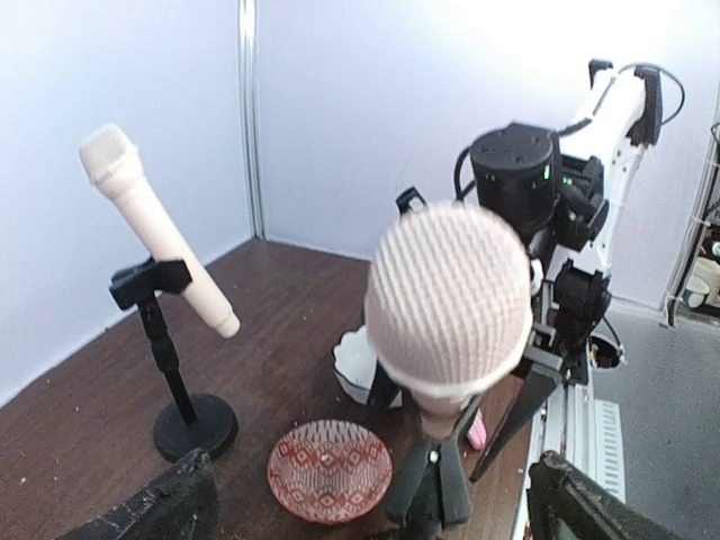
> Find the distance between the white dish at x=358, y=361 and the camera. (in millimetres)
About 515 millimeters.
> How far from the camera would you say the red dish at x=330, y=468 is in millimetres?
About 369 millimeters.
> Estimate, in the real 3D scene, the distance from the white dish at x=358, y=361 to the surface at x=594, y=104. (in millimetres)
About 437 millimeters.
